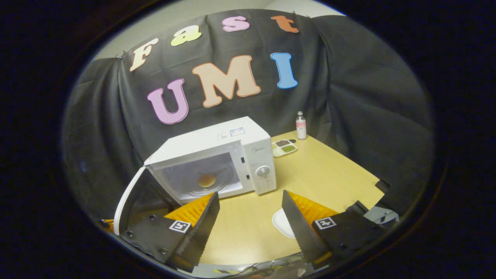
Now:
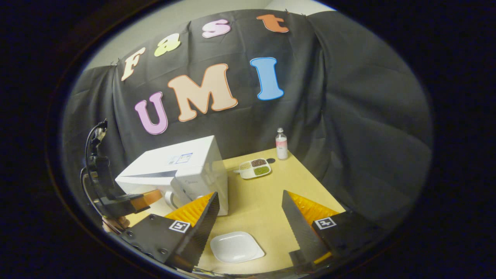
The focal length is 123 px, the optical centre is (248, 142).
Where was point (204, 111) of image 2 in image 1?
[229, 96]
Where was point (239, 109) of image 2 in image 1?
[261, 96]
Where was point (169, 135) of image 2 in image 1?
[187, 123]
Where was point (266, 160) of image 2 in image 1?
[289, 140]
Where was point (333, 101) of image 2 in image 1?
[336, 91]
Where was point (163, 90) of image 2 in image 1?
[185, 77]
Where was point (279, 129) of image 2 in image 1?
[299, 112]
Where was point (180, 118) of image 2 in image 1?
[205, 104]
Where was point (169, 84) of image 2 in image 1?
[194, 71]
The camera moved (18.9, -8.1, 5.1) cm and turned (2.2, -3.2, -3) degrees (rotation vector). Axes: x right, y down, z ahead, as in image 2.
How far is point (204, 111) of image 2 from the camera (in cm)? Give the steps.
In image 1: (229, 96)
Lens distortion: too large to triangulate
Depth ~ 63.7 cm
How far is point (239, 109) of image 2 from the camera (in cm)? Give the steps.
In image 1: (261, 96)
Lens distortion: too large to triangulate
Depth ~ 65.8 cm
